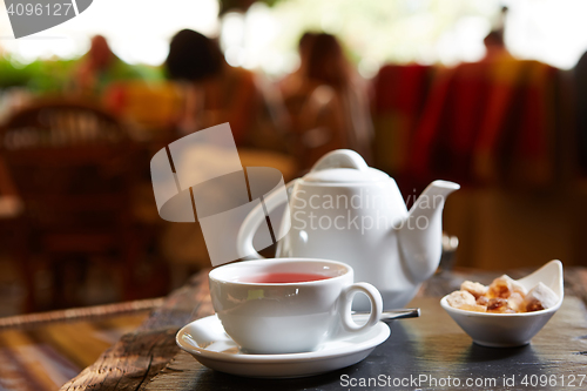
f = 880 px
> Estimate the distance from the camera to the white saucer located at (x=274, y=366). Answer in centimeters.
roughly 61.1 centimetres
> Tell me the distance from the viewpoint to the white teapot located at (x=359, y=224). Answer in centimeters.
roughly 75.2 centimetres
> Estimate the real-world distance between the teapot lid located at (x=344, y=169) and the white teacup located at (x=288, y=303). Answer in centimeters.
roughly 19.1 centimetres
> Is the white ceramic bowl located at (x=511, y=322) more remote from the camera than the teapot lid located at (x=344, y=169)? Answer yes or no.
no
